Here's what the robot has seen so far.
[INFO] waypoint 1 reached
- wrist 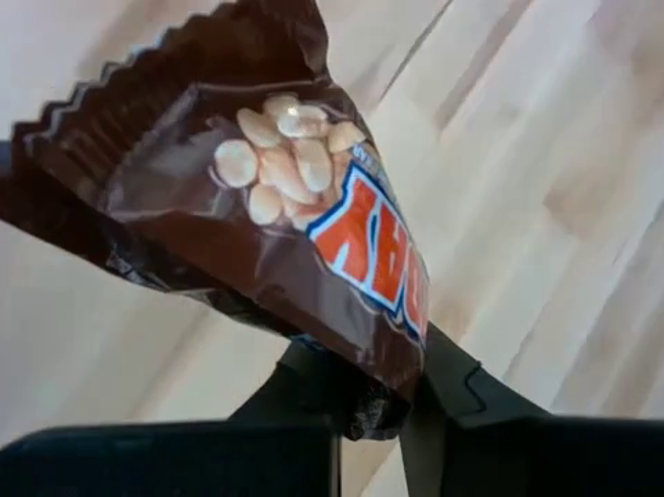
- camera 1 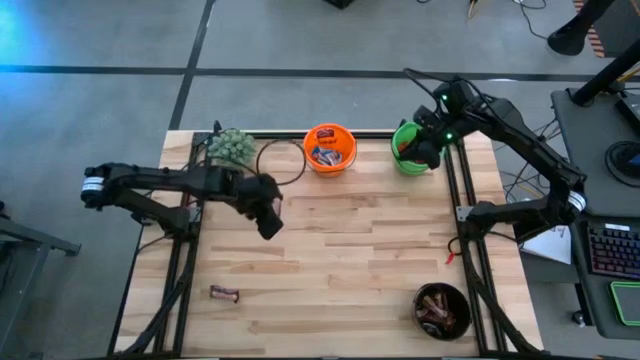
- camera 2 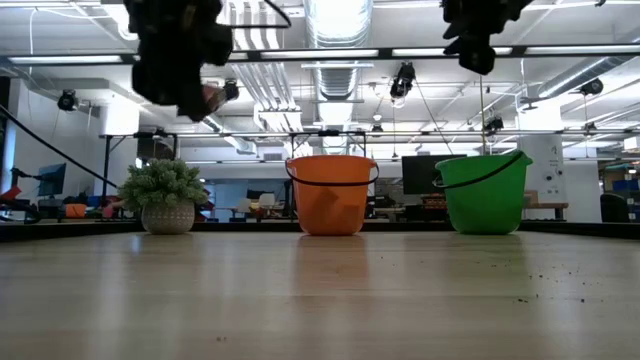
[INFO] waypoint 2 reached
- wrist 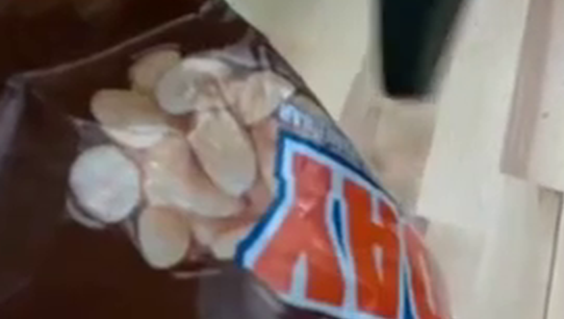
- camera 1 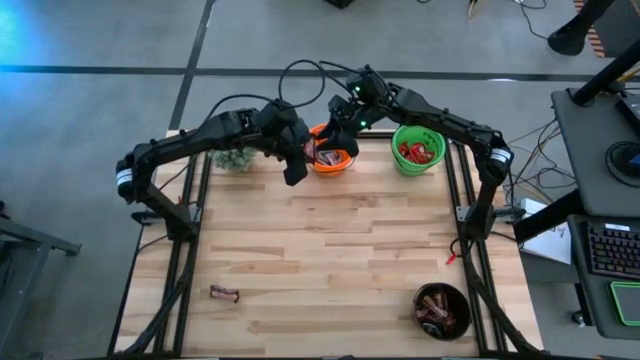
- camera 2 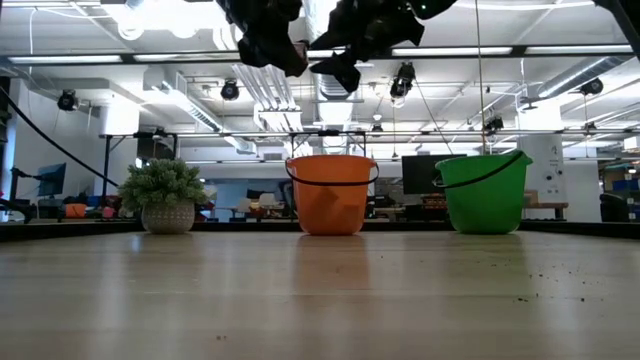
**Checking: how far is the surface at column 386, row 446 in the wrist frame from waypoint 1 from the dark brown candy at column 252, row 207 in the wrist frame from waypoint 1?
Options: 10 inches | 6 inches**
10 inches

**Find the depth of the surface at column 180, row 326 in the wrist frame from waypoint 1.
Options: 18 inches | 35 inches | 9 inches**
9 inches

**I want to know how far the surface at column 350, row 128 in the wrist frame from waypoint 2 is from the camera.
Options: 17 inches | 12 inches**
17 inches

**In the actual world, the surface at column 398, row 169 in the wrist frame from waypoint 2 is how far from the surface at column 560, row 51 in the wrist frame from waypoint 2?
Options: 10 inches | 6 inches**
6 inches

